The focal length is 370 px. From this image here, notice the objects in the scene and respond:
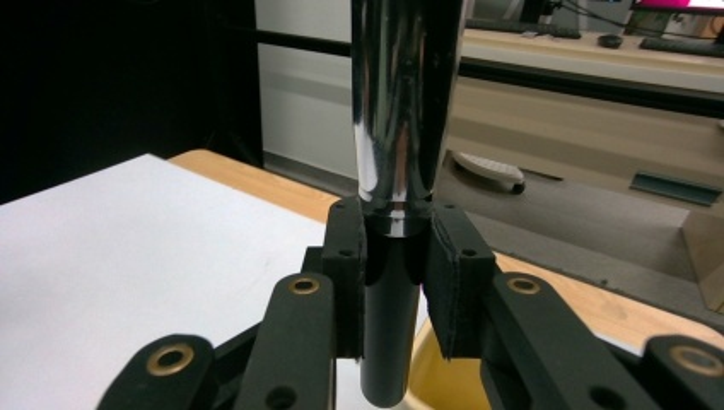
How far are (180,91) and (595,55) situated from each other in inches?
53.32

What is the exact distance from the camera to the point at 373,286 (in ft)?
0.305

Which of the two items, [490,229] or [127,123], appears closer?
[127,123]

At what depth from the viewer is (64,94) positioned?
40.76 inches

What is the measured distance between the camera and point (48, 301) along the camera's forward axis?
13.41 inches

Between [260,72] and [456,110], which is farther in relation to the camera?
[260,72]

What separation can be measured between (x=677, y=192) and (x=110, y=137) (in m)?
1.772

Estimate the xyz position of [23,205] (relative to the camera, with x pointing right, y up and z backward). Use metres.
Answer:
(-0.434, -0.002, -0.473)

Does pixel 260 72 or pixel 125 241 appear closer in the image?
pixel 125 241

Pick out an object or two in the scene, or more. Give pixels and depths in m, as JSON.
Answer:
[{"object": "cup", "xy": [439, 376], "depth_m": 0.222}]

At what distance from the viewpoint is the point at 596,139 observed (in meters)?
1.160

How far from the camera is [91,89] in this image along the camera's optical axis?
1.092m

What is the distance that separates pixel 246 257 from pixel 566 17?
180.9 cm

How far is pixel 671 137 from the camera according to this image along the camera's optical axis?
1053 millimetres

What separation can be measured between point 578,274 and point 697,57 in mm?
743

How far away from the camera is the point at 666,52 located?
1.109 m

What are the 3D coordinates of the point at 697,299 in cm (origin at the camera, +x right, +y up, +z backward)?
(112.4, -31.8, -123.3)

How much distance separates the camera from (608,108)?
1.103 metres
